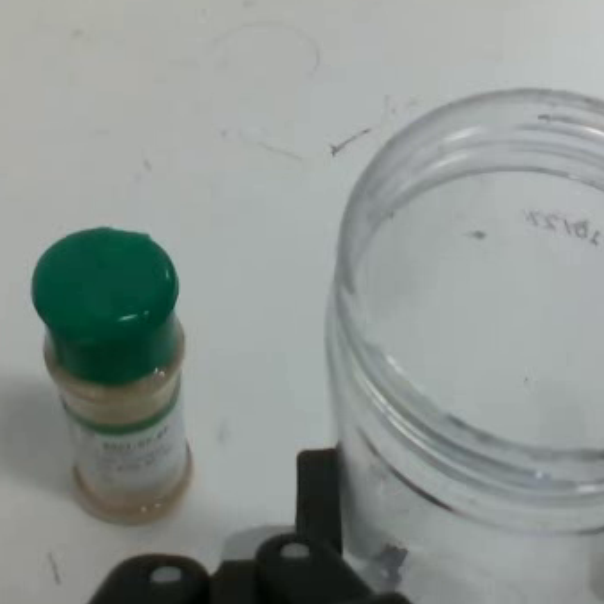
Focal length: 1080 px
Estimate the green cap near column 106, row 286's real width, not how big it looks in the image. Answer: I'd estimate 3.4 cm.
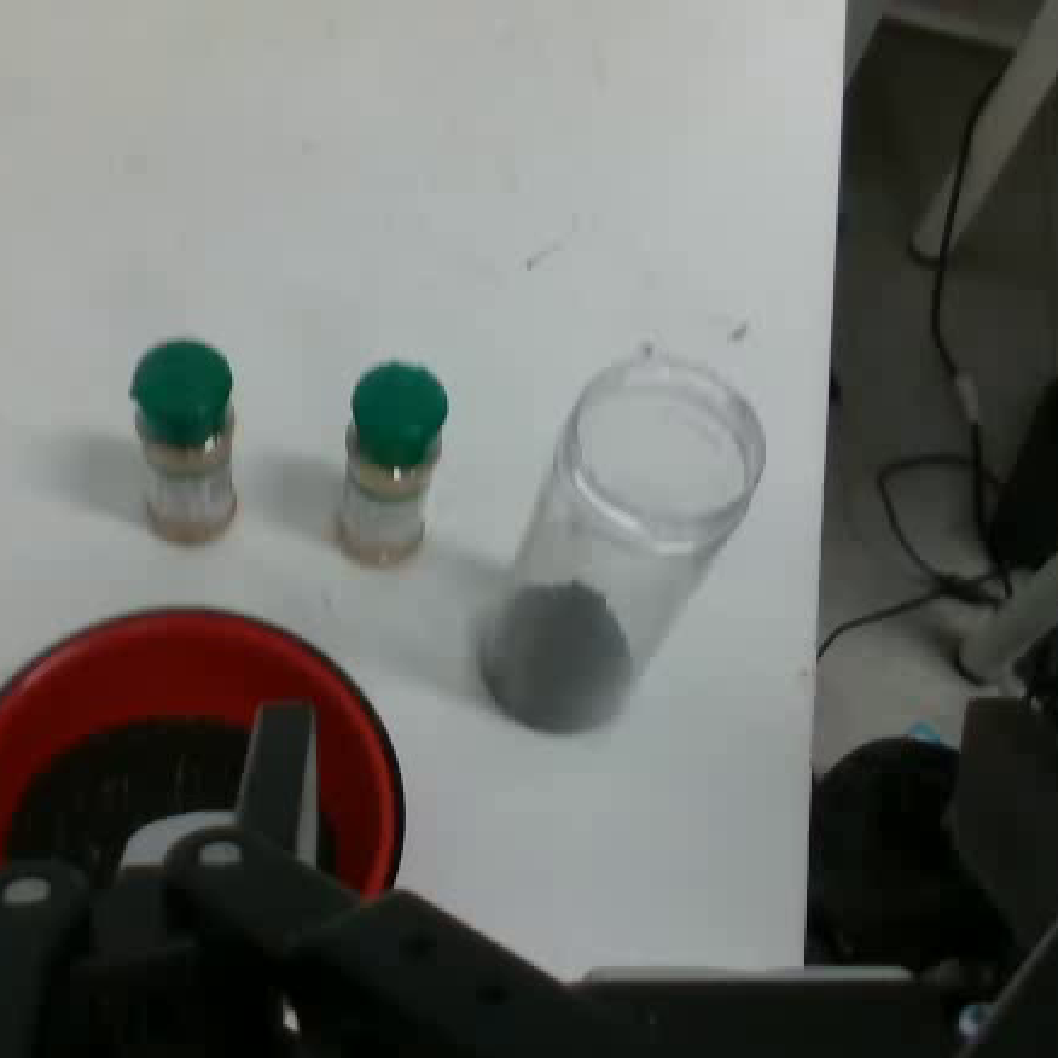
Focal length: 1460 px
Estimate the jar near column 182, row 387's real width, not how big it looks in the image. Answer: I'd estimate 3.3 cm.
